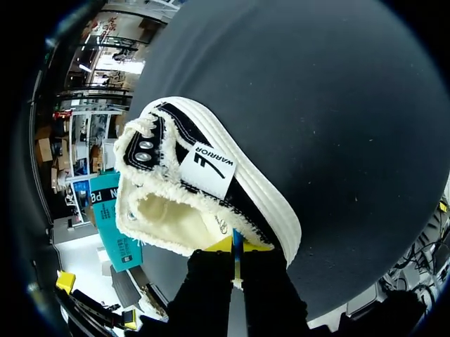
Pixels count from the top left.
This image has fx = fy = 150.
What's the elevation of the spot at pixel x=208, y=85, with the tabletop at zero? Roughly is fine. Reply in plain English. The spot at pixel x=208, y=85 is 0 inches above the tabletop.
